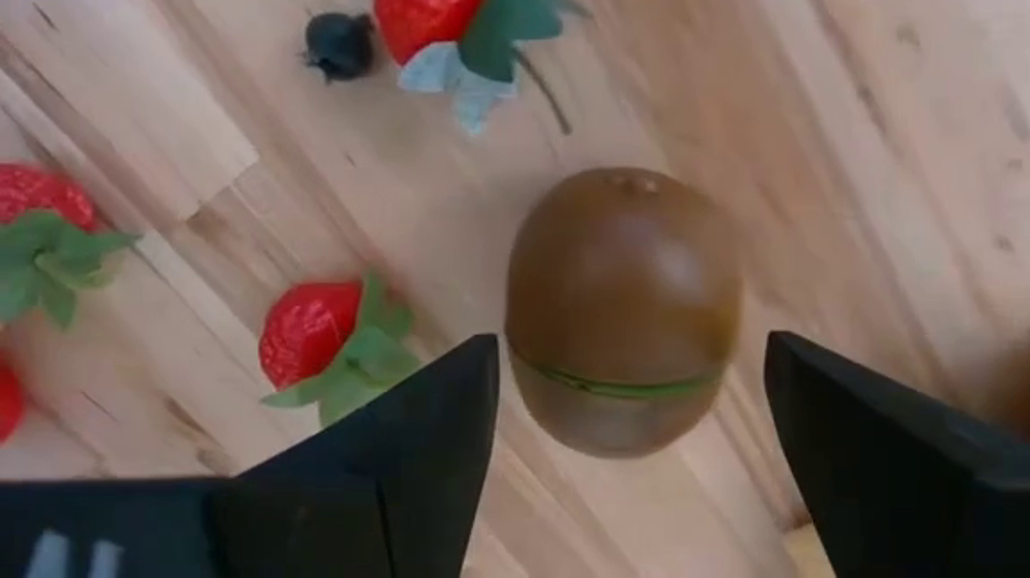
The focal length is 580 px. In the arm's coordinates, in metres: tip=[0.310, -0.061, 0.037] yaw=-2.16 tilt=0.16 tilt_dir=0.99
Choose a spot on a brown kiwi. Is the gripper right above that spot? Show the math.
Brown kiwi: at (624, 308)
Spot straight below the gripper: (638, 357)
Offset right in the image ≈ -0.003 m
Offset up in the image ≈ 0.009 m
Image right, in the arm's axes = (cos(yaw), sin(yaw)) = (cos(-2.16), sin(-2.16)) = (-0.556, -0.831)
Image up, in the arm's axes = (-sin(yaw), cos(yaw)) = (0.831, -0.556)
Move = offset right × image right + offset up × image up = -0.003 × (-0.556, -0.831) + 0.009 × (0.831, -0.556) = (0.009, -0.003) m
New position = tip + move = (0.310, -0.061) + (0.009, -0.003) = (0.319, -0.064) m
Distance to move = √(0.009² + (-0.003)²) = 0.009 m
Lined up (within 0.02 m)? 0.009 < 0.02, so yes
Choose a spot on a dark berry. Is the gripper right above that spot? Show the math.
Dark berry: at (337, 43)
Spot straight below the gripper: (638, 357)
Offset right in the image ≈ -0.071 m
Offset up in the image ≈ 0.055 m
Image right, in the arm's axes = (cos(yaw), sin(yaw)) = (cos(-2.16), sin(-2.16)) = (-0.556, -0.831)
Image up, in the arm's axes = (-sin(yaw), cos(yaw)) = (0.831, -0.556)
Move = offset right × image right + offset up × image up = -0.071 × (-0.556, -0.831) + 0.055 × (0.831, -0.556) = (0.085, 0.028) m
New position = tip + move = (0.310, -0.061) + (0.085, 0.028) = (0.395, -0.033) m
Distance to move = √(0.085² + 0.028²) = 0.089 m
Lined up (within 0.02 m)? 0.089 ≥ 0.02, so no
